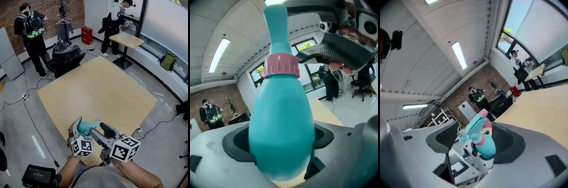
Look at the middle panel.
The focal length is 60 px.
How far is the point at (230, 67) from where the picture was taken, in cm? Roughly 165.8 centimetres from the viewpoint.
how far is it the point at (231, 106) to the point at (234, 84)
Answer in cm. Close to 145.6 centimetres.
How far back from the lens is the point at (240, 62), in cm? It's about 180.3 centimetres away.
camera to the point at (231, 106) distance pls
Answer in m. I'd estimate 1.822 metres.
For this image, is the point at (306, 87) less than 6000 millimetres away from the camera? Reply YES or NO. YES
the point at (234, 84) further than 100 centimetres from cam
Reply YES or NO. YES
